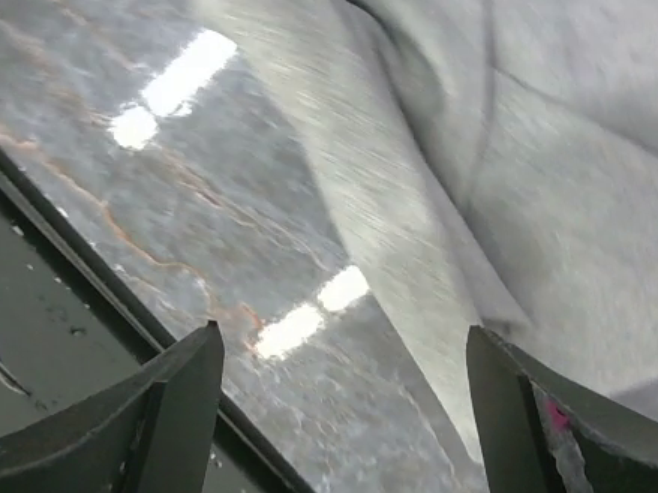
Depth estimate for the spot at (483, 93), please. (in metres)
0.229
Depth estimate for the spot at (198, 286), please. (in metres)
0.277
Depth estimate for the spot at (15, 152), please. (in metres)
0.273
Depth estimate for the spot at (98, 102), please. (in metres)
0.259
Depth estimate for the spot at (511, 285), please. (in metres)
0.250
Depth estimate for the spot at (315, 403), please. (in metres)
0.285
